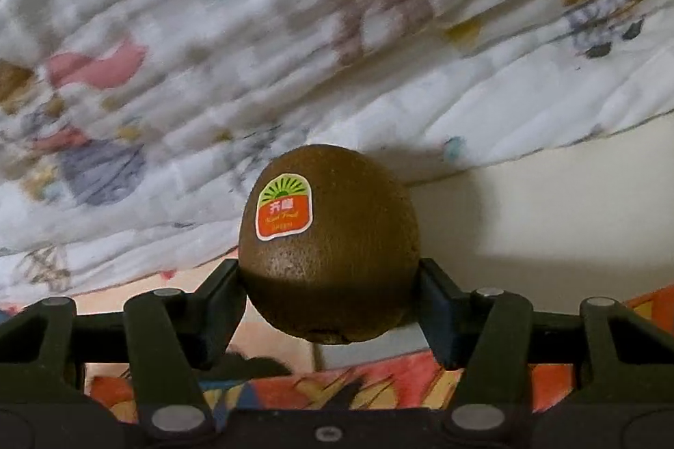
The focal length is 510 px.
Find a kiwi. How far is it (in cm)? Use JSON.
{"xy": [329, 227], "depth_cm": 12.9}
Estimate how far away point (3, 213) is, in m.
0.211
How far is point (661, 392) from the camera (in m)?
0.054
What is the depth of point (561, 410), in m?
0.053
